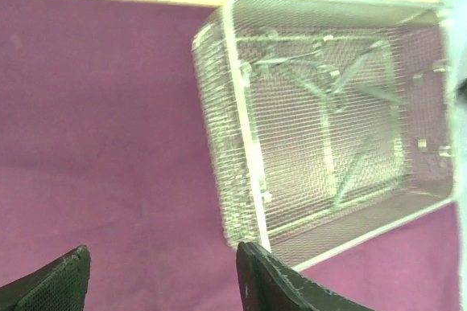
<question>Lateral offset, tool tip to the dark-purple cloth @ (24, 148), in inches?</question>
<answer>left: 4.6</answer>
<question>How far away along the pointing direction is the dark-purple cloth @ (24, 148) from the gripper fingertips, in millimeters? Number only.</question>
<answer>121</answer>
